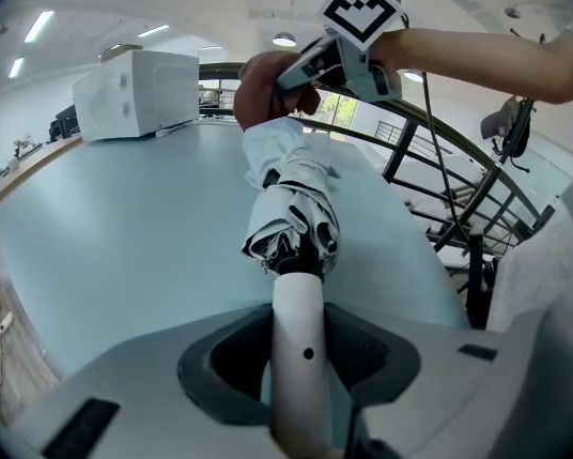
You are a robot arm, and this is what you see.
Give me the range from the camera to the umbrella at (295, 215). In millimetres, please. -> It's about 107 mm away.
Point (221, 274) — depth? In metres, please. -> Estimated at 0.127 m.
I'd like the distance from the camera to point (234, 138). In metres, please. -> Close to 0.412 m.
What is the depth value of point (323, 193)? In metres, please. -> Close to 0.117 m.
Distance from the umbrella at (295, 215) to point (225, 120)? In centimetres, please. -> Estimated: 74.8 cm.
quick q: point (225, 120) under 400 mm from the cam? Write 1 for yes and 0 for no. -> 0
